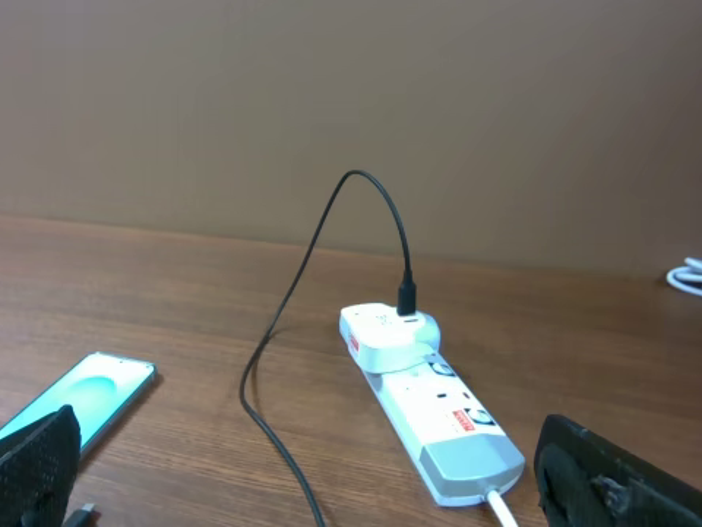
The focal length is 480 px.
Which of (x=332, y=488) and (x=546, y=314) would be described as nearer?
(x=332, y=488)

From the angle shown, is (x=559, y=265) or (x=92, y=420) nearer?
(x=92, y=420)

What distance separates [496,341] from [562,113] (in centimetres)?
26.9

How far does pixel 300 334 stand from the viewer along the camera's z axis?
45.4 centimetres

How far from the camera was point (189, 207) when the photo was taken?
65.2 centimetres

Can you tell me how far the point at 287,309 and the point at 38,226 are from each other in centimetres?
43.8

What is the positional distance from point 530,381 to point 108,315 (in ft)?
1.317

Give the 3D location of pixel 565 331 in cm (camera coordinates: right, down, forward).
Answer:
(21.2, 6.8, 49.1)

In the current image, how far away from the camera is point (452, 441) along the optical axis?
312 mm

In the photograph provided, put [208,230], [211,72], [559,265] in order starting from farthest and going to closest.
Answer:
[208,230] > [559,265] > [211,72]

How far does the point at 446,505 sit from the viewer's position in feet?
0.974

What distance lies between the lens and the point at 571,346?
0.470 m

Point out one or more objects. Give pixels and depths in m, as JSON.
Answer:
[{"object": "socket", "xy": [439, 395], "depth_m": 0.351}]

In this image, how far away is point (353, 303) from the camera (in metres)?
0.514

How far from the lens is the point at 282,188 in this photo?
0.622 metres

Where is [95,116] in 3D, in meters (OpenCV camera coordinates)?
(-0.346, -0.200, 0.612)

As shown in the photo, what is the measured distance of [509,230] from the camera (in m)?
0.609

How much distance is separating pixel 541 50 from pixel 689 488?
540 mm
